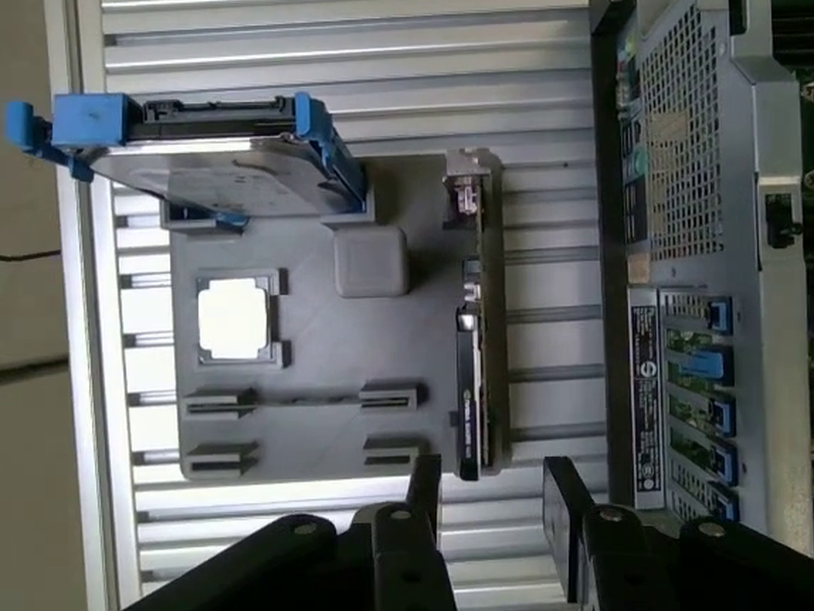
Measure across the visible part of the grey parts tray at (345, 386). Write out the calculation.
True size ≈ 16.7 cm
Opposite edges: (322, 221), (334, 476)
Size in the image = √((334 − 322)² + (476 − 221)²) = 255 px
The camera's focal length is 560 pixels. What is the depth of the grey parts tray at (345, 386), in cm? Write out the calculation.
Distance = focal length × true size ÷ size in the image = 560 × 16.7 ÷ 255 = 36.7 cm
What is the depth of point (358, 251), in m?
0.226
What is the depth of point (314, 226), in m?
0.362
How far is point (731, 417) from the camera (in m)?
0.225
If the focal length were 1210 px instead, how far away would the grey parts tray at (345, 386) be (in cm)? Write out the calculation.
Distance = focal length × true size ÷ size in the image = 1210 × 16.7 ÷ 255 = 79.2 cm
